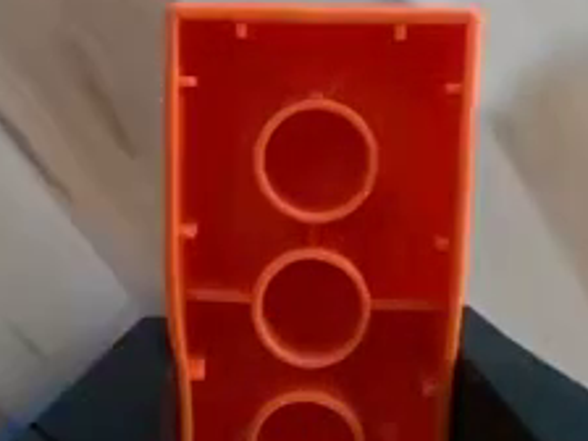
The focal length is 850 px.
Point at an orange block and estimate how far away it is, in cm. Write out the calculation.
Location: (321, 95)
Endpoints: (168, 295), (460, 300)
Apparent size = sqrt((460 - 168)**2 + (300 - 295)**2) = 292 px
Physical size ~ 3.0 cm
Depth = focal length * physical size / apparent size = 850 * 3.0 / 292 = 8.7 cm
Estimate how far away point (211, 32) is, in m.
0.087
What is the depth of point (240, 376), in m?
0.091
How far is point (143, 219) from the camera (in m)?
0.177
